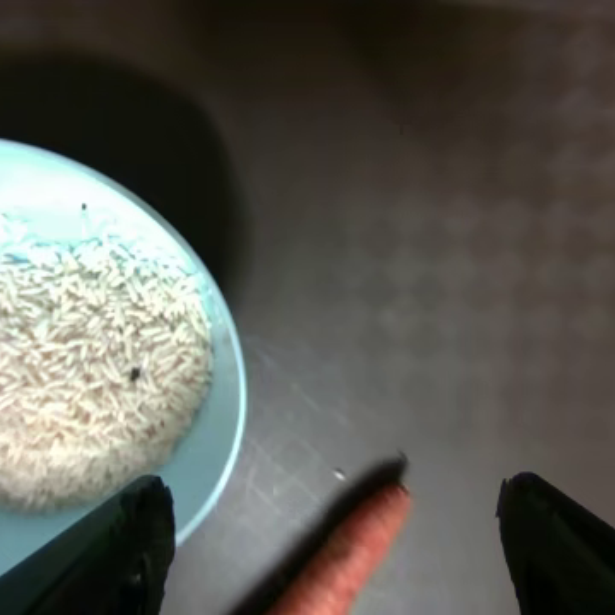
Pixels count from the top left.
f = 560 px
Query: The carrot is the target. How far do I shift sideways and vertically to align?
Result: 0.009 meters to the right, then 0.084 meters down
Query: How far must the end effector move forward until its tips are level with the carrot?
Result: 0.068 meters
